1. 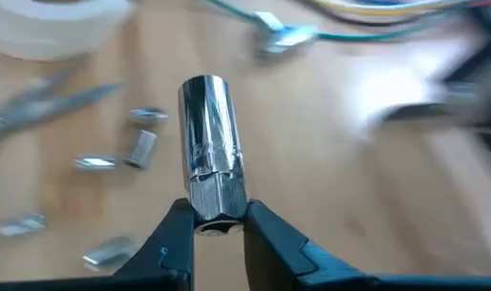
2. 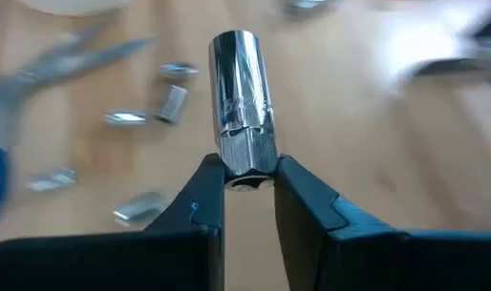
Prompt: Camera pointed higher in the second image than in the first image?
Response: No.

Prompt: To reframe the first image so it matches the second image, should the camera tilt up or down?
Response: Down.

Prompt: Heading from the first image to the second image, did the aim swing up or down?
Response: Down.

